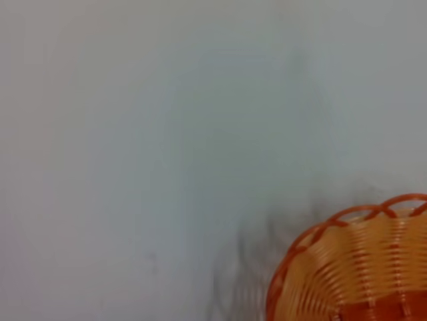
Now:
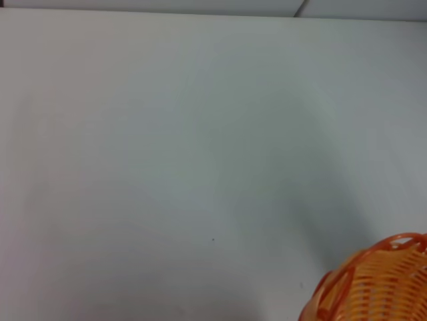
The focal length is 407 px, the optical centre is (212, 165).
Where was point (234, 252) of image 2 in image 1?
out of view
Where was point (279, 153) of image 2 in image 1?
out of view
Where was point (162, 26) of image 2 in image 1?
out of view
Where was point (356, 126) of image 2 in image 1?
out of view
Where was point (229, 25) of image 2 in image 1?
out of view
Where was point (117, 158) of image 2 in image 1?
[384, 21]
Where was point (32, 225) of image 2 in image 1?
[291, 89]
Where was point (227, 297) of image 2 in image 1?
out of view
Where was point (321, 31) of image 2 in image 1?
out of view
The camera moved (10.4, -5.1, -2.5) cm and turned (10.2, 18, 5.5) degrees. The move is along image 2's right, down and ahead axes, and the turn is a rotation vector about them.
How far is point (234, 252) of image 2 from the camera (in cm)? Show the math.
Same point in image 1: out of view, so can't triangulate
Depth ~ 36.5 cm
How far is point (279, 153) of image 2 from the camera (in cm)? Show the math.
Same point in image 1: out of view, so can't triangulate
Depth ~ 42.1 cm
